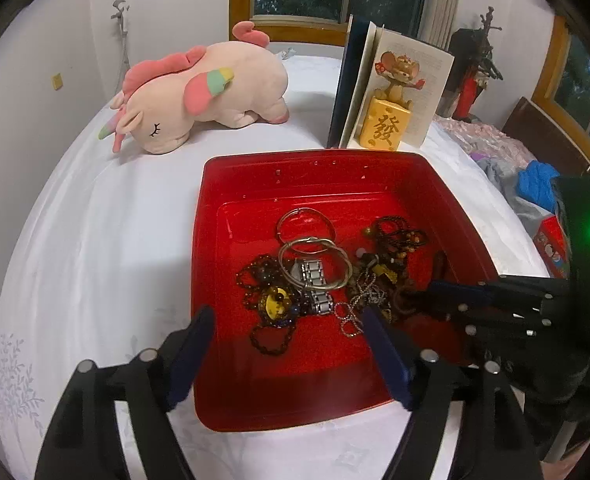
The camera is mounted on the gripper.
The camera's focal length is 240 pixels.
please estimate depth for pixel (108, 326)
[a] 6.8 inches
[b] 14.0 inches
a
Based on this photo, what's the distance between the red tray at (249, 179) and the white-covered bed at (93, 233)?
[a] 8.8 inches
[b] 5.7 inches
a
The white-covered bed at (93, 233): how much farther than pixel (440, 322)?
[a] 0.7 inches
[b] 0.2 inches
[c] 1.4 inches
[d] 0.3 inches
c
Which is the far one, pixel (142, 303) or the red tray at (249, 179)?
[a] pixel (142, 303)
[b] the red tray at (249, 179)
b
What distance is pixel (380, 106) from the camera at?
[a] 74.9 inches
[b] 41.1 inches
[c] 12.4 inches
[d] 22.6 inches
c
